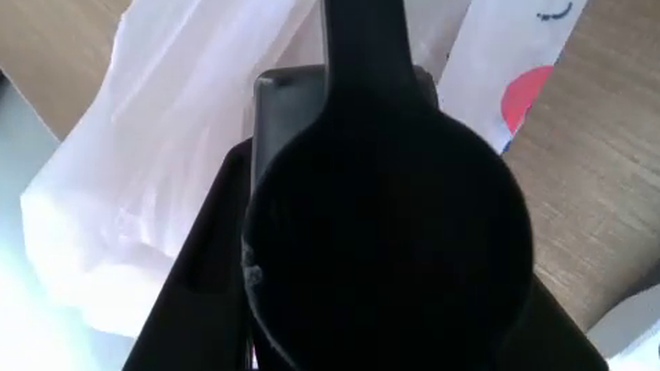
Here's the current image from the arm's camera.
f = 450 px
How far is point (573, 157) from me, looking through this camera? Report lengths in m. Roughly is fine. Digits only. 0.22
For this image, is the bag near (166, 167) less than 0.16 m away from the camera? no
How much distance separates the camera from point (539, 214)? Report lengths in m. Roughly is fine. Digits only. 0.22
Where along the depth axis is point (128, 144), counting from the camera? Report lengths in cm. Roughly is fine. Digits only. 22
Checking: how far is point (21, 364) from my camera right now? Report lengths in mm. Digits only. 1250
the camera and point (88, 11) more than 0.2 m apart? yes
